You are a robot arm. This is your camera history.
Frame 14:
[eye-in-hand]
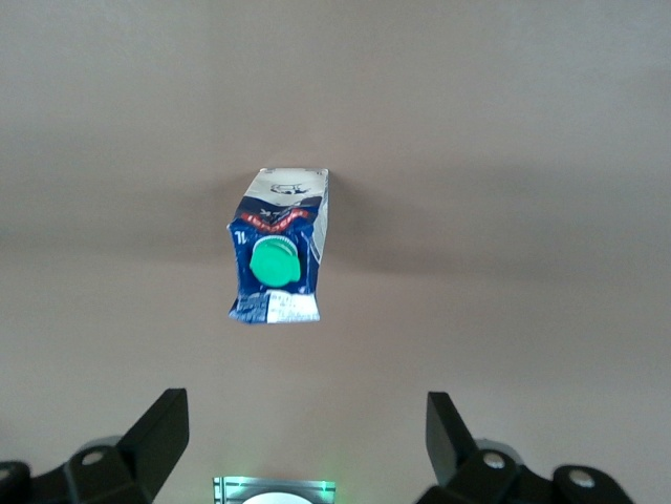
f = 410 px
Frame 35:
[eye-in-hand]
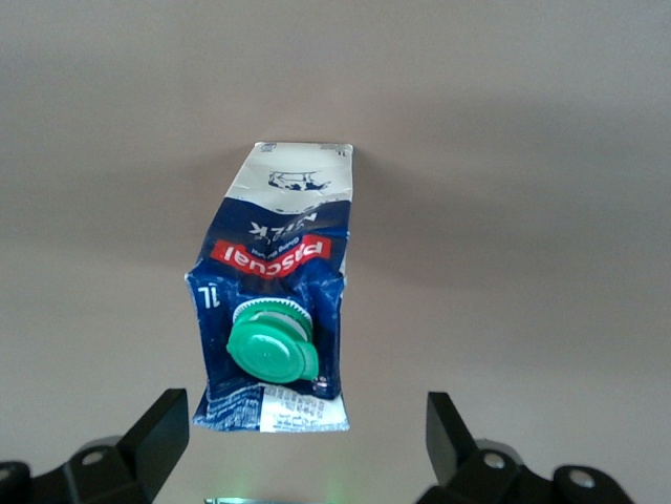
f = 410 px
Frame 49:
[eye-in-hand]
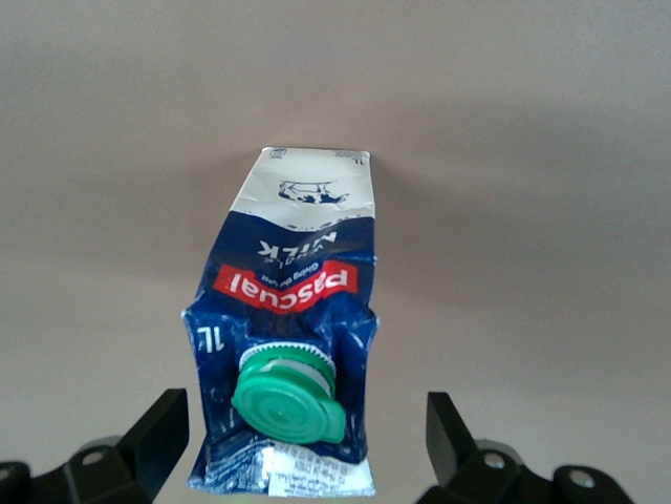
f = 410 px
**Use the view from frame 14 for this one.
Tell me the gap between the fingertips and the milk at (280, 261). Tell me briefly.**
The fingertips are 5 inches from the milk at (280, 261).

